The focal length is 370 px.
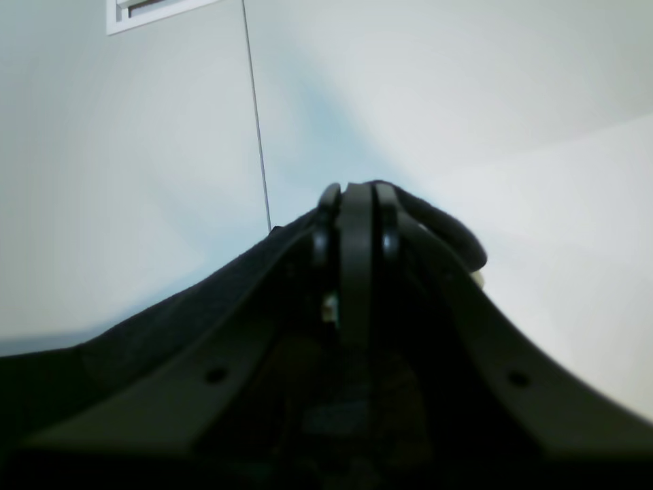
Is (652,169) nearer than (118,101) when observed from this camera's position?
Yes

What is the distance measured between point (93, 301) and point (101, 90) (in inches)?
6.69

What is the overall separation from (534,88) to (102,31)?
0.35 metres

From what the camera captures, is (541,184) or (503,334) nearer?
(503,334)

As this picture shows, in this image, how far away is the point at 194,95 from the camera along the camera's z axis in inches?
11.56

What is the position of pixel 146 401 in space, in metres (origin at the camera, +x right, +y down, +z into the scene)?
(-0.025, 0.022, 0.055)

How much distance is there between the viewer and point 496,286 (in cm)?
20.9

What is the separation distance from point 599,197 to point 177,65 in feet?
1.03

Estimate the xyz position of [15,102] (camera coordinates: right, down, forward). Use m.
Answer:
(-0.261, -0.121, 0.341)

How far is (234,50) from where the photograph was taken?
0.29 metres

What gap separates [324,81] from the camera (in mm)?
267

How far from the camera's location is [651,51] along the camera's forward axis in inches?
8.31

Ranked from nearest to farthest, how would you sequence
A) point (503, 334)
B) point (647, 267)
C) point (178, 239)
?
point (503, 334), point (647, 267), point (178, 239)

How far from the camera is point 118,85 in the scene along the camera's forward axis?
1.033ft

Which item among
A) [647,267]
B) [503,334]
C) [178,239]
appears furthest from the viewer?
[178,239]

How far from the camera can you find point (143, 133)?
298 mm

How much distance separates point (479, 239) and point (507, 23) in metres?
0.15

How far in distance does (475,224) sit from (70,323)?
284mm

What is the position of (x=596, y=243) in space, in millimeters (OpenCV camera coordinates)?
(156, -1, 198)

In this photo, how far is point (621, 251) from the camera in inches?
7.65

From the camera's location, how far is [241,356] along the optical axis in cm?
6.4

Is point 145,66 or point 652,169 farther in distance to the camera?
point 145,66

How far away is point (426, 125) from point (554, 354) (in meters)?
0.16
